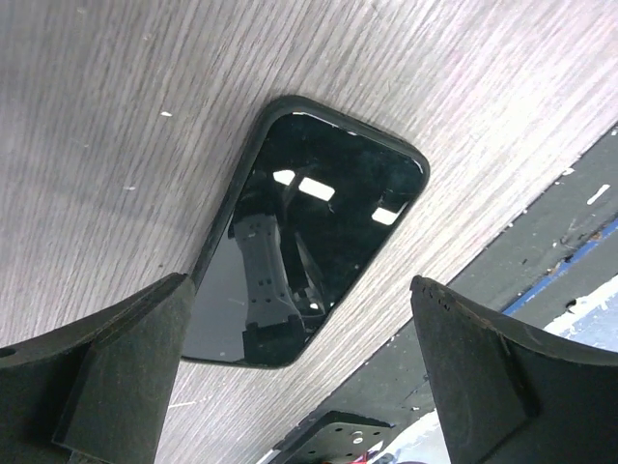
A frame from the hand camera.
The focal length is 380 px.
1. Tell me if the tool tip is pointed at the phone seen at [324, 184] with no more than 0.01 meters of miss. (yes/no)
no
2. What's the camera depth reading for the phone seen at [324, 184]?
It's 0.151 meters away.
